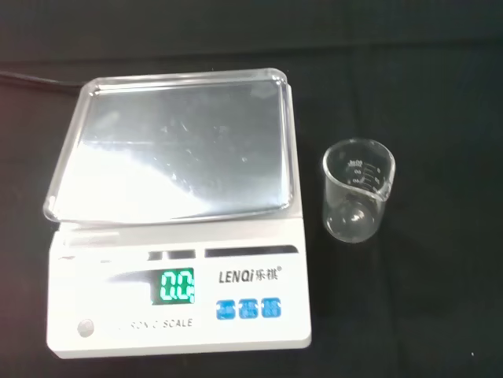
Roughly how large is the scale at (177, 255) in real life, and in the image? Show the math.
True size ≈ 24.0 cm
Opposite edges: (167, 74), (179, 353)
Size in pixels = √((179 − 167)² + (353 − 74)²) = 279 px
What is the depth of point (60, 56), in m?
0.585
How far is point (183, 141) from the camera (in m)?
0.391
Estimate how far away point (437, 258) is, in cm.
38.8
